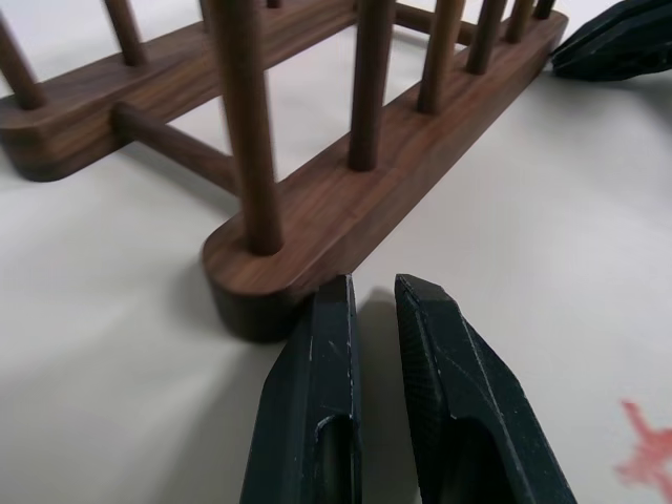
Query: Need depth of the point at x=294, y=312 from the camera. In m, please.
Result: It's 0.094 meters away.
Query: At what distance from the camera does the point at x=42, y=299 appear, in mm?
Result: I'd estimate 103 millimeters.
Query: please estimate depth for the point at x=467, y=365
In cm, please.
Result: Looks like 6.7 centimeters.
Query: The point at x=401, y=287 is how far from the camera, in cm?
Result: Roughly 9.8 centimeters.
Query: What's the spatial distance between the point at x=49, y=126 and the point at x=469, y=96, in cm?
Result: My estimate is 13.9 centimeters.
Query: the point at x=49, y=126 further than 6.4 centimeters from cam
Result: yes
